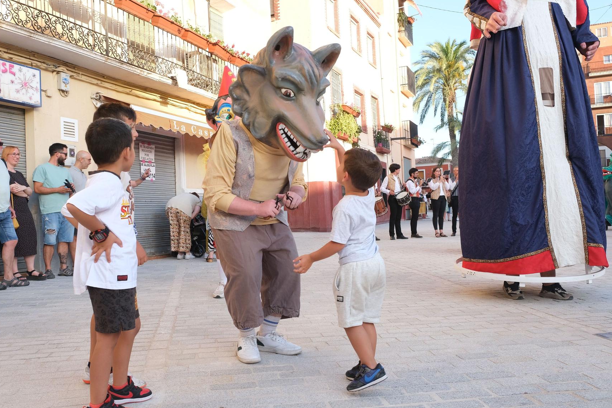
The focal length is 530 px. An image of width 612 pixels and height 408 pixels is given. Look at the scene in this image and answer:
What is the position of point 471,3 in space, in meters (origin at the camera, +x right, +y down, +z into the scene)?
(1.69, -2.06, 5.36)

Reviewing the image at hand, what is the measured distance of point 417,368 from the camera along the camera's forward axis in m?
3.15

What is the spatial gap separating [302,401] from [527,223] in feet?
10.1

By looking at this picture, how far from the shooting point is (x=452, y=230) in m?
14.9

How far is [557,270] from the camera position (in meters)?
6.83

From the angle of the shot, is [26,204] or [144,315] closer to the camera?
[144,315]

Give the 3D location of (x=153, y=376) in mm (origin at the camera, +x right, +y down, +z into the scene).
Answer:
(-904, 1023, 3131)

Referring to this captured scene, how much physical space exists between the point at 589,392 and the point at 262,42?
15.1 m

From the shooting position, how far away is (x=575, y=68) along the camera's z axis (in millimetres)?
5122

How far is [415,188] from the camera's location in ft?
48.8

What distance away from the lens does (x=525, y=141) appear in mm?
4883

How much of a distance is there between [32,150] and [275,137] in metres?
6.79

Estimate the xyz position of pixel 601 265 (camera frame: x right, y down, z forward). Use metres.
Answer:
(2.69, 0.56, 4.79)

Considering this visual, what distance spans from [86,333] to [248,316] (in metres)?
1.79

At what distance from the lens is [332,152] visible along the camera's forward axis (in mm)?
19843

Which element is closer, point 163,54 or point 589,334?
point 589,334

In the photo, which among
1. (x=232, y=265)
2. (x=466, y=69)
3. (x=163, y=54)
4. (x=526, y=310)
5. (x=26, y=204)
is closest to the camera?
(x=232, y=265)

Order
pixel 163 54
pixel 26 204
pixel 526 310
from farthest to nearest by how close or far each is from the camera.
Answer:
pixel 163 54
pixel 26 204
pixel 526 310

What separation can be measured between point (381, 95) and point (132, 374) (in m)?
24.8

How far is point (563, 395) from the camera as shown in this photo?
262cm

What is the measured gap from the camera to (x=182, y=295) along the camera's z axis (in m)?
6.09

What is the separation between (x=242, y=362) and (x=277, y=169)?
1263mm

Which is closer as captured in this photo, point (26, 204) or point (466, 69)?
point (26, 204)
